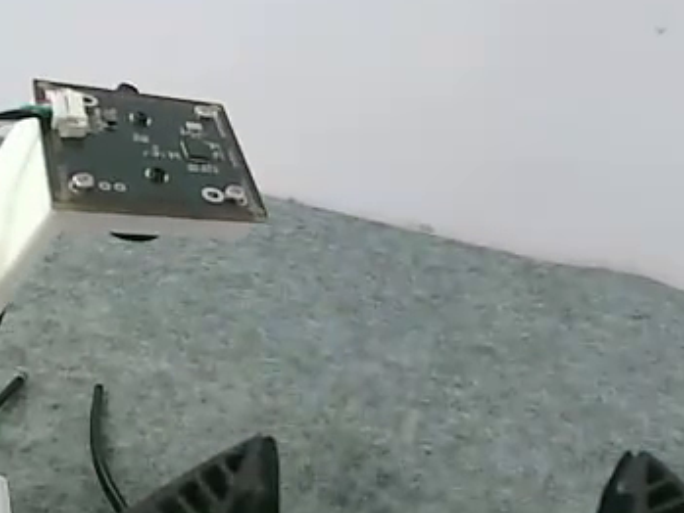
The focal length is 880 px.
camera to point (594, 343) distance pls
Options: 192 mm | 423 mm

423 mm

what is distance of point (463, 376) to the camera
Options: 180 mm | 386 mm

386 mm

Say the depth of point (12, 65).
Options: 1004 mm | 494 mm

494 mm

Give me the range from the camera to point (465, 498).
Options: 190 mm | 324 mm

324 mm

